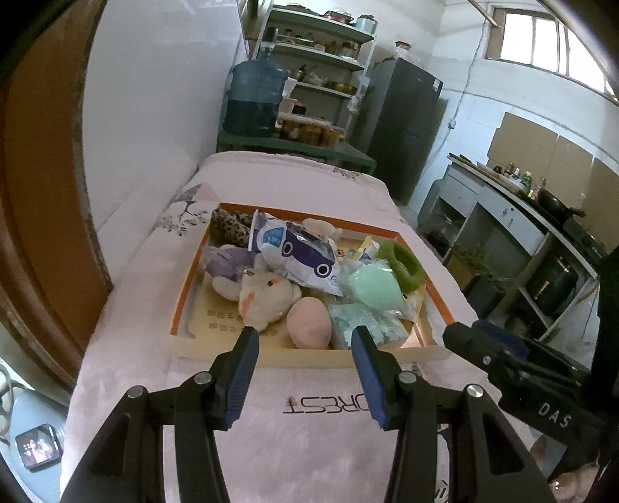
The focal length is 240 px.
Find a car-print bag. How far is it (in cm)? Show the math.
Pixel: (298, 255)
Edge pixels: (251, 230), (339, 274)
Span in pixels = √((339 - 251)² + (274 - 230)²) = 98 px
Physical span ≈ 9.6 cm
Distance = focal length × physical span / span in pixels = 240 × 9.6 / 98 = 23.5 cm
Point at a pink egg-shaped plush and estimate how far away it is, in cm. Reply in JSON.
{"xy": [310, 319], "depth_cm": 19.9}
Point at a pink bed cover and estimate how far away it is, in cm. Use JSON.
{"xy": [294, 445], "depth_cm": 14.4}
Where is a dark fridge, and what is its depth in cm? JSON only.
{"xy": [402, 124], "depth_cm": 180.4}
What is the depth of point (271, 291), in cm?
21.1
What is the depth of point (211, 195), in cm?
40.9
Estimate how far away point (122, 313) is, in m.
0.184
